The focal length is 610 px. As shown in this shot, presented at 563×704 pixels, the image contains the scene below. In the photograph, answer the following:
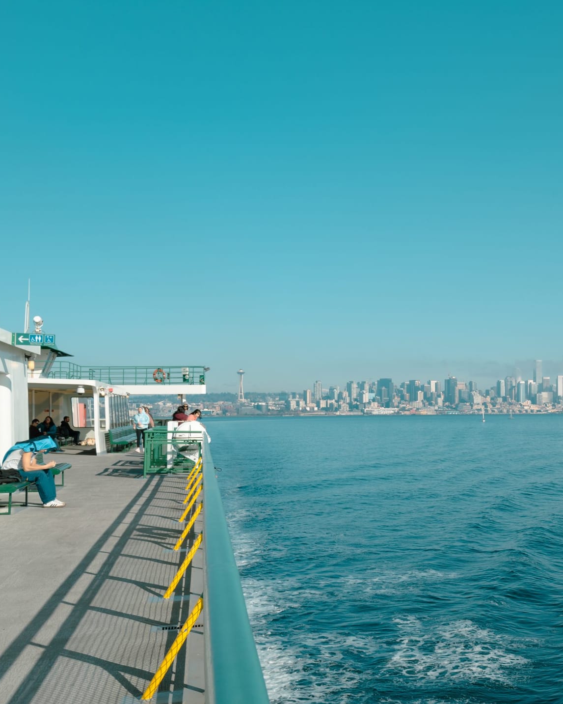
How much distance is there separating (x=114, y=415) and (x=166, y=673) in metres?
25.1

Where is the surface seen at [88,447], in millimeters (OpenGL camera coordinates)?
(-8562, -4249, -27159)

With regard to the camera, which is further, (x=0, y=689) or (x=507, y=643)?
(x=507, y=643)

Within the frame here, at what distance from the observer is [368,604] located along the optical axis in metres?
13.8

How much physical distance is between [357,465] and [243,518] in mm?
26262

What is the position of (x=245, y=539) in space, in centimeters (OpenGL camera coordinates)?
(-124, -638, -2094)

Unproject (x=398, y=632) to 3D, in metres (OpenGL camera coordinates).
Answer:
(2.33, -5.58, -12.25)

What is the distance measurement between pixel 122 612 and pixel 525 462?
52498mm

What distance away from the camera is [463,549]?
63.8ft

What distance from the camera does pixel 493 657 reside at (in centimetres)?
1121

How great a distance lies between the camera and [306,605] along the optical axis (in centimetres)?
1362

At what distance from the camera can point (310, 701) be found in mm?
9467

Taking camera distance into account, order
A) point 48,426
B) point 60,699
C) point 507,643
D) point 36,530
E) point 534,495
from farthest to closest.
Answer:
1. point 534,495
2. point 48,426
3. point 507,643
4. point 36,530
5. point 60,699

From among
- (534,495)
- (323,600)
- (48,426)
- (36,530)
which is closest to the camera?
(36,530)

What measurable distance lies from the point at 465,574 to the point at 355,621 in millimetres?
5069

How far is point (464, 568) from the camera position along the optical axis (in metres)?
17.1

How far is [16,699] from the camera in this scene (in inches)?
161

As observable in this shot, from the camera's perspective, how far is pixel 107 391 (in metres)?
26.3

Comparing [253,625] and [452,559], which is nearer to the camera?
[253,625]

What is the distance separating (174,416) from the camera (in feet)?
58.4

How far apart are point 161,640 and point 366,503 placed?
24.9 metres

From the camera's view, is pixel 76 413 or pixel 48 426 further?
pixel 76 413

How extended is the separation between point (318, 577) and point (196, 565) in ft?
31.6
